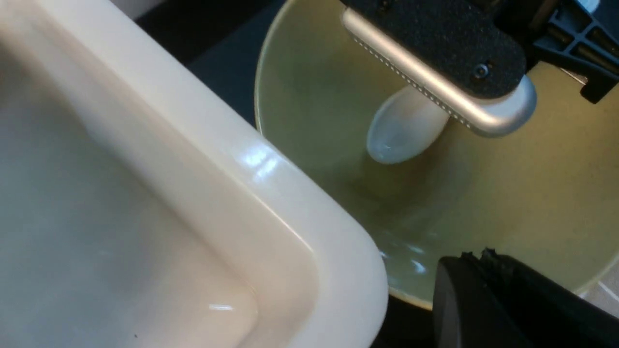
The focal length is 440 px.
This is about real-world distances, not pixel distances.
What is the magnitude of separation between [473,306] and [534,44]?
0.363ft

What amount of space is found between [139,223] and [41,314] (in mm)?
76

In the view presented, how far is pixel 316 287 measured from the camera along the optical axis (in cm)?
14.8

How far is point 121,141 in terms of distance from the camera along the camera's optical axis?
249 mm

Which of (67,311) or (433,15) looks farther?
(67,311)

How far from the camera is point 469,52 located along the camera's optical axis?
0.149m

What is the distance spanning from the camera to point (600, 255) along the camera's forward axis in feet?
0.771

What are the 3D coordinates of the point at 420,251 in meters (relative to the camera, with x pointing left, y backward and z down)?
(-0.070, -0.280, 0.046)

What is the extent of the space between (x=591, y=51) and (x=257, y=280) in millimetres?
193

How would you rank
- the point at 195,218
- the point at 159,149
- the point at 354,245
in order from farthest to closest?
the point at 195,218
the point at 159,149
the point at 354,245

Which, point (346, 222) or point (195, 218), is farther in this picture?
point (195, 218)

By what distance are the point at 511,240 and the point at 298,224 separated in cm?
17.5

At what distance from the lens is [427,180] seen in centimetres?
31.2

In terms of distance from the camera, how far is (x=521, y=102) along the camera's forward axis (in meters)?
0.148

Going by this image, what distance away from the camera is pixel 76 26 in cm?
17.1

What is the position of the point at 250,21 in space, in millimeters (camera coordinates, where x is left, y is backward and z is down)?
(47, -342, -124)

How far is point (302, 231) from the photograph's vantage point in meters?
0.150

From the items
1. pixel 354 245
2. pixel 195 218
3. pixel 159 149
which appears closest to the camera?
pixel 354 245

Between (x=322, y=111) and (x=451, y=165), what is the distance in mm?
102

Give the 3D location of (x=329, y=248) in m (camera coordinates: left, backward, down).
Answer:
(-0.006, -0.148, 0.023)

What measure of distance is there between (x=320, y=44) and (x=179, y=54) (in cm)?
11.7

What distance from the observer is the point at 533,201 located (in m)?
0.274

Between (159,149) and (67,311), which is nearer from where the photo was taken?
(159,149)
